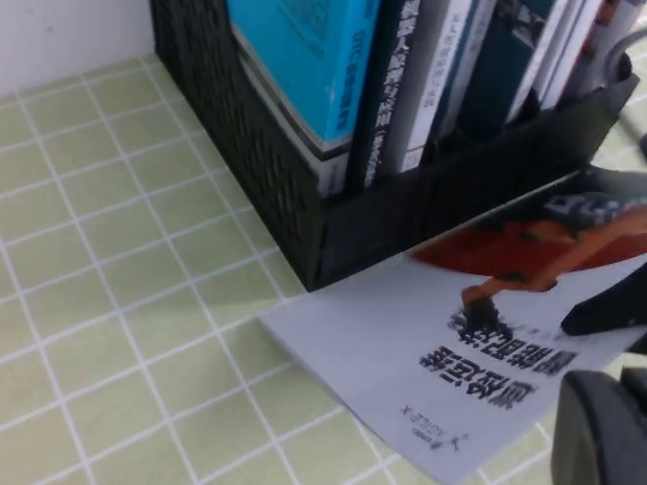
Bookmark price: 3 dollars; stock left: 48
- How far apart are the book holder at 455,201 and the point at 587,70 in real space, point to point in meters? Leave out the unit.
= 0.115
- Does the book holder at 455,201 sit beyond the 0.7 m mark from the camera?
= No
- depth of the point at 592,265
[meters] Leave out the unit.
= 0.448
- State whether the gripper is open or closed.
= Can't tell; it's only partly in view
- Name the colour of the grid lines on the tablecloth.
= White
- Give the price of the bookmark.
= 3 dollars
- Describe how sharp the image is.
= Somewhat soft and blurry
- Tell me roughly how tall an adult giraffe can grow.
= An adult giraffe can grow to about 5.5 metres tall.
- Estimate the true distance between the point at 457,441 and the point at 592,265. [meters] Leave out the unit.
= 0.172
